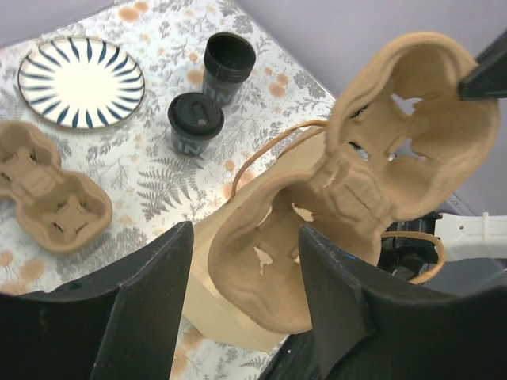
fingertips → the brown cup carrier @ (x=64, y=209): 40.7 cm
